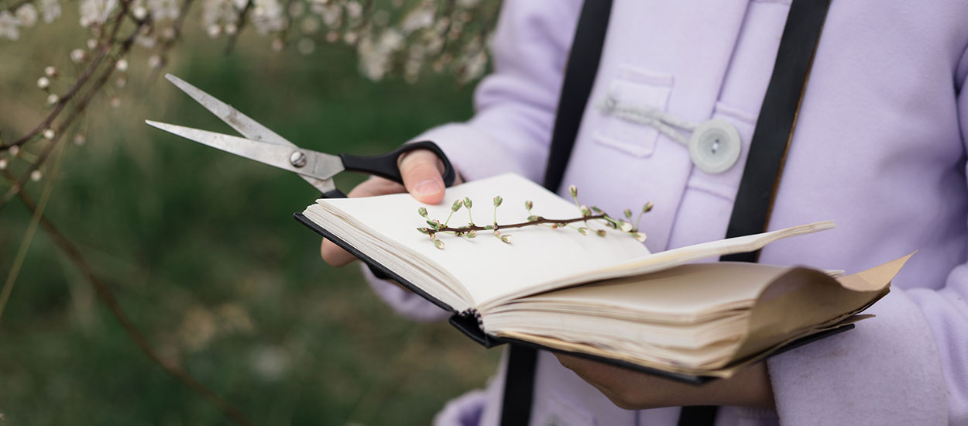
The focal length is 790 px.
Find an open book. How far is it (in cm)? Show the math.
Location: (596, 281)
Endpoints: (301, 218), (853, 320)
Size in the image = √((853 - 301)² + (320 - 218)²) = 561 px
Real size ≈ 24.8 cm
Distance = focal length · real size / size in the image = 790 · 24.8 / 561 = 34.9 cm
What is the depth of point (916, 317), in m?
0.393
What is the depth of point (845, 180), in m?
0.420
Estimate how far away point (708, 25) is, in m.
0.455
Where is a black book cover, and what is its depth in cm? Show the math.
Location: (494, 341)
Endpoints: (296, 217), (846, 329)
Size in the image = √((846 - 296)² + (329 - 217)²) = 561 px
Real size ≈ 26.1 cm
Distance = focal length · real size / size in the image = 790 · 26.1 / 561 = 36.8 cm
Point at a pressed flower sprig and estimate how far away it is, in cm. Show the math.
Location: (531, 221)
Endpoints: (417, 229), (651, 208)
Size in the image = √((651 - 417)² + (229 - 208)²) = 235 px
Real size ≈ 12.7 cm
Distance = focal length · real size / size in the image = 790 · 12.7 / 235 = 42.7 cm
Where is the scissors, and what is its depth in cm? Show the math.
Location: (286, 149)
Endpoints: (147, 120), (449, 184)
Size in the image = √((449 - 147)² + (184 - 120)²) = 309 px
Real size ≈ 17.1 cm
Distance = focal length · real size / size in the image = 790 · 17.1 / 309 = 43.7 cm
